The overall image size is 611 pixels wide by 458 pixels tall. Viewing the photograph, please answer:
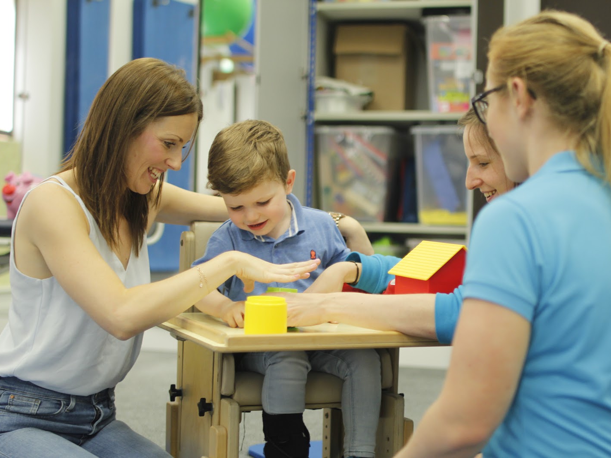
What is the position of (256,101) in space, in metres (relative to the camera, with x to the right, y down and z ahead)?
(-0.24, -0.63, 3.37)

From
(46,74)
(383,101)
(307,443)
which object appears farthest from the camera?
(46,74)

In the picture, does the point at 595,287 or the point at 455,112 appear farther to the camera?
the point at 455,112

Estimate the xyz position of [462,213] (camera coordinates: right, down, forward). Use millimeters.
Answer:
(836, -82, 3653)

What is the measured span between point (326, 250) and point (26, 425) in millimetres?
823

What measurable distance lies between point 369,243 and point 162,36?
312 cm

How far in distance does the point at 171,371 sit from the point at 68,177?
6.39 feet

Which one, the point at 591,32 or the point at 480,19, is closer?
the point at 591,32

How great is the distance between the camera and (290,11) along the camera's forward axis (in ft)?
11.8

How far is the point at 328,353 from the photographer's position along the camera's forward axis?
158 cm

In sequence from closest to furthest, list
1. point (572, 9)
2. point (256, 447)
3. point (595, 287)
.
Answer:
point (595, 287), point (256, 447), point (572, 9)

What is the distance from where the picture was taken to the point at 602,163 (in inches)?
32.4

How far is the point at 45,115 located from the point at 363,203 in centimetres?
230

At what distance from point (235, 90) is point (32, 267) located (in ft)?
17.2

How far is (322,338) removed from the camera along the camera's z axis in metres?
1.23

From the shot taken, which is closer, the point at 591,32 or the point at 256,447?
the point at 591,32

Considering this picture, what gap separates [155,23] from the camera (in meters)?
4.56

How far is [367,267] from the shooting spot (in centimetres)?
165

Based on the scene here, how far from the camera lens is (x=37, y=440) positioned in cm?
129

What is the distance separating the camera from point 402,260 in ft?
5.12

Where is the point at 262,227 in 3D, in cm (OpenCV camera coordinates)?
(-10, 0, 169)

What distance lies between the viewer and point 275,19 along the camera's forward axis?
346 cm

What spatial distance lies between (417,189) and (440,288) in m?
2.38
